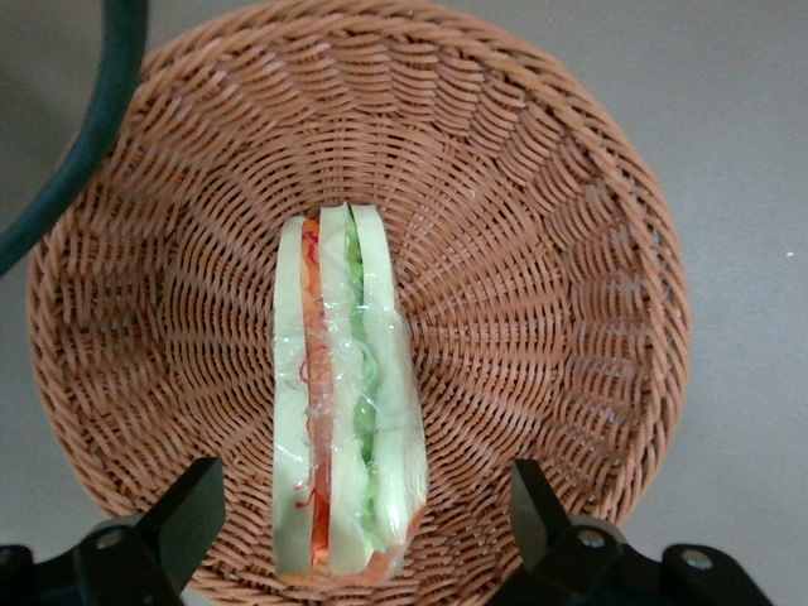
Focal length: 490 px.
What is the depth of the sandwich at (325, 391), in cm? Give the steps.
True size ≈ 5.3 cm
Edges: (274, 391), (416, 393)
Apparent size = √((416 - 274)² + (393 - 391)²) = 142 px
Distance = focal length · true size / apparent size = 490 · 5.3 / 142 = 18.3 cm
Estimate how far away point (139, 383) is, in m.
0.257
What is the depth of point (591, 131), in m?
0.187
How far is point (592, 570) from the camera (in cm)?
9.5
